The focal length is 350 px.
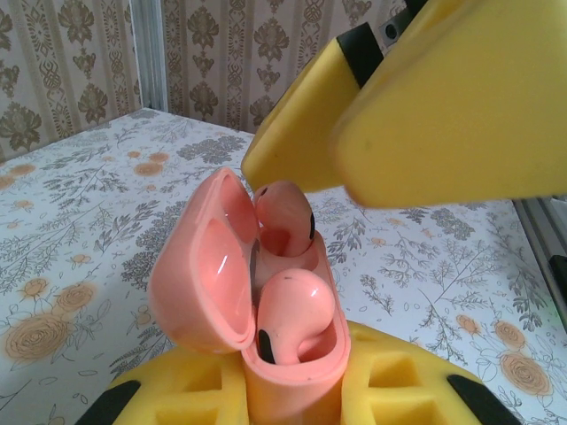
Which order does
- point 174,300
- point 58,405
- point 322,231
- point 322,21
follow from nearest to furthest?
1. point 174,300
2. point 58,405
3. point 322,231
4. point 322,21

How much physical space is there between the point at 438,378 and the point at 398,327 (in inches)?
10.96

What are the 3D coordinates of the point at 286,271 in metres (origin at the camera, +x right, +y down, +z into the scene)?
(0.000, 0.011, 0.068)

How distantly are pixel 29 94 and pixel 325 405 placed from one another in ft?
2.10

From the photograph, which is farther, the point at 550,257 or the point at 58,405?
the point at 550,257

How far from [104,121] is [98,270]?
17.46 inches

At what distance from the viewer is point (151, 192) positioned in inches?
17.78

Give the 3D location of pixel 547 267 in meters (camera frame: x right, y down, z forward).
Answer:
(0.319, 0.067, 0.418)

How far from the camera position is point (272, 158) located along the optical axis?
12.0cm

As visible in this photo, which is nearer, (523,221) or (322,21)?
(523,221)

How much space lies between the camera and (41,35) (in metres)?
0.51

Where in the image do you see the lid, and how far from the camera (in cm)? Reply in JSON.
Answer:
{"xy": [208, 266], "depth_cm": 6.2}

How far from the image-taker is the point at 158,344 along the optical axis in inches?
10.78

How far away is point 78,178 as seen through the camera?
45.9cm

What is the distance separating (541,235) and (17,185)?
0.70m

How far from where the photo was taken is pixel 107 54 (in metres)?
0.63

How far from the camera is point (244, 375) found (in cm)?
6.3

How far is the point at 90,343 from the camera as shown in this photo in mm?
268
